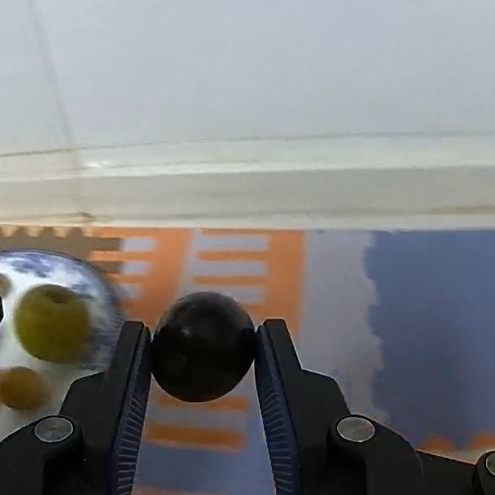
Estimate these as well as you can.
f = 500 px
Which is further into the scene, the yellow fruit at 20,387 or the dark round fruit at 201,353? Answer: The farther one is the yellow fruit.
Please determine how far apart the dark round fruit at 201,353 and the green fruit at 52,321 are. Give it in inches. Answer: Estimated: 8in.
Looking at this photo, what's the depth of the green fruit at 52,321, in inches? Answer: Its depth is about 11in.
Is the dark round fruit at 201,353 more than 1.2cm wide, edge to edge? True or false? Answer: True
